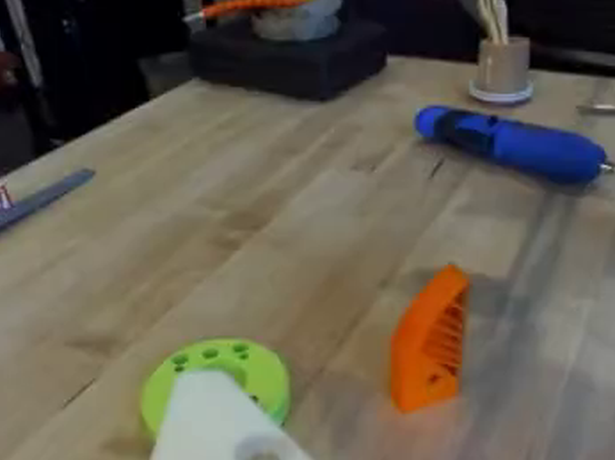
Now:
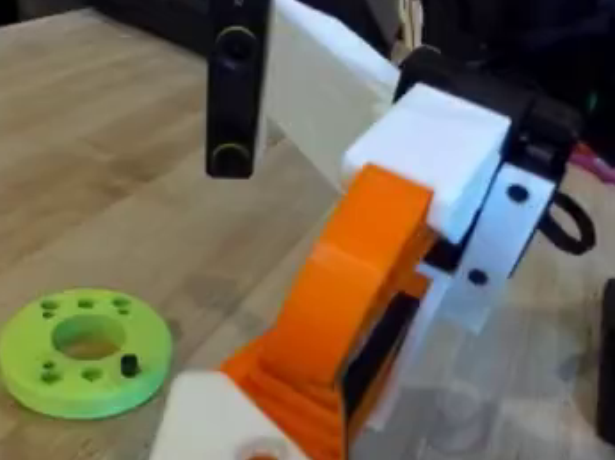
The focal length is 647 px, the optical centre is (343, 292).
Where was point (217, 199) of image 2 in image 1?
[322, 235]
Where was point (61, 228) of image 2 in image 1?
[186, 287]
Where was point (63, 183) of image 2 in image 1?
[185, 246]
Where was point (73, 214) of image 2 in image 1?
[196, 272]
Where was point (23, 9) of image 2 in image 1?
[150, 86]
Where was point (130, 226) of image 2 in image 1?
[246, 274]
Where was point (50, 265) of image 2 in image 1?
[180, 322]
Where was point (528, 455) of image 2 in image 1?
out of view
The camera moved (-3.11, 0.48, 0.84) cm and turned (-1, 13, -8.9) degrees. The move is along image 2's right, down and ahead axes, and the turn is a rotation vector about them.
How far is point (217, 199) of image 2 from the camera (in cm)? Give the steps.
Same point in image 1: (322, 235)
Lens distortion: small
With the camera's turn undone = (322, 235) rotated by (1, -13, 8.9) degrees = (182, 207)
Shift in x = 182 - 217 = -35 px
Pixels from centre = 182 - 343 = -161 px
Depth = (focal length * move right - pixels from centre * move ahead) / shift = (647 * (-3.11) - (-161) * 0.84) / (-35) = (-2012.17 - (-135.24)) / (-35) = -1876.93 / (-35) = 53.6 cm
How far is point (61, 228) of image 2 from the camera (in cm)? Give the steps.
Same point in image 1: (186, 287)
Lens distortion: small
With the camera's turn undone = (186, 287) rotated by (1, -13, 8.9) degrees = (23, 236)
Shift in x = 23 - 61 = -38 px
Pixels from centre = 23 - 343 = -320 px
Depth = (focal length * move right - pixels from centre * move ahead) / shift = (647 * (-3.11) - (-320) * 0.84) / (-38) = (-2012.17 - (-268.8)) / (-38) = -1743.37 / (-38) = 45.9 cm
